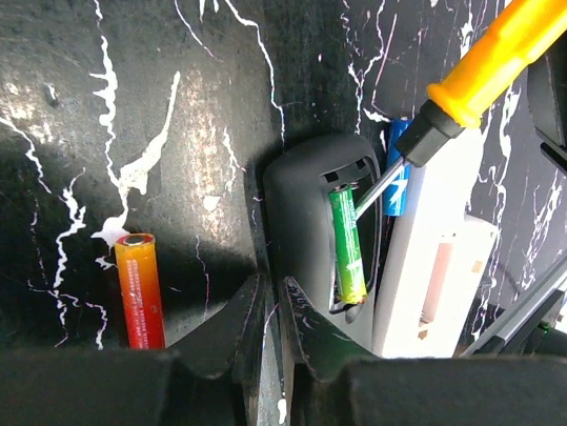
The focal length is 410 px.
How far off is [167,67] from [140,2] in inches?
0.63

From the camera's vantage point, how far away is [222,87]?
0.122m

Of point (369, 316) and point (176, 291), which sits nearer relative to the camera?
point (176, 291)

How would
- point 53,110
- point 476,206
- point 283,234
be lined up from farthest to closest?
point 476,206, point 283,234, point 53,110

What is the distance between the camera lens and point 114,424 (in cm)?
3.0

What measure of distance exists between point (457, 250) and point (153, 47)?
0.591 ft

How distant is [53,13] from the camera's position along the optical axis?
89 mm

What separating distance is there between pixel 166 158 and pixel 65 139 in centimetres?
2.7

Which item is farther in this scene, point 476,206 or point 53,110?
point 476,206

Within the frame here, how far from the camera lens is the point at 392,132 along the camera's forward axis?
0.182 metres

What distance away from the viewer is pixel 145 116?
0.108 meters

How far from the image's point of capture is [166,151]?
4.52 inches

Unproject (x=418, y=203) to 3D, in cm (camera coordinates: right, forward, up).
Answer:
(6.3, 19.4, 0.4)

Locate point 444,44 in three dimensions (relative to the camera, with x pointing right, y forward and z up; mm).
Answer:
(76, 198, 79)

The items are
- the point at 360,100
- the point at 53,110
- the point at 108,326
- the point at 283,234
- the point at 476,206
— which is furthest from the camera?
the point at 476,206

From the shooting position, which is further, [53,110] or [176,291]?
[176,291]

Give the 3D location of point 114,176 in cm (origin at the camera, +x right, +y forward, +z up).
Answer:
(-4.4, 10.6, 1.0)

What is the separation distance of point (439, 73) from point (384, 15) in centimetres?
5.3

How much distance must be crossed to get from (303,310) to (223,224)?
0.143 feet

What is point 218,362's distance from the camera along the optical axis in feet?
0.235

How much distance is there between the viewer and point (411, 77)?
186 millimetres

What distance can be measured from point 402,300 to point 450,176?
64mm

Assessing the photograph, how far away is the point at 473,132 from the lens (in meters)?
0.208
